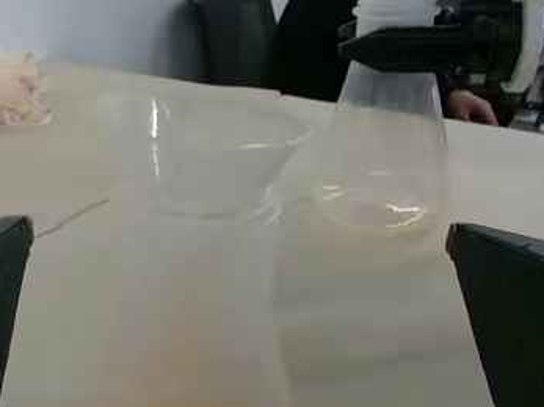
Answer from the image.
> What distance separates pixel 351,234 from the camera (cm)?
42.4 cm.
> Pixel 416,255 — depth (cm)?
40.2 cm.
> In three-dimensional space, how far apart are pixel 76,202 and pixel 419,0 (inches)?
10.6 in.
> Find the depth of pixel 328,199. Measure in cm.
45.2 cm.
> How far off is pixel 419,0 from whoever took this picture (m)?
0.376 m.
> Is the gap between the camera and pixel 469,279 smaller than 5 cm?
No.
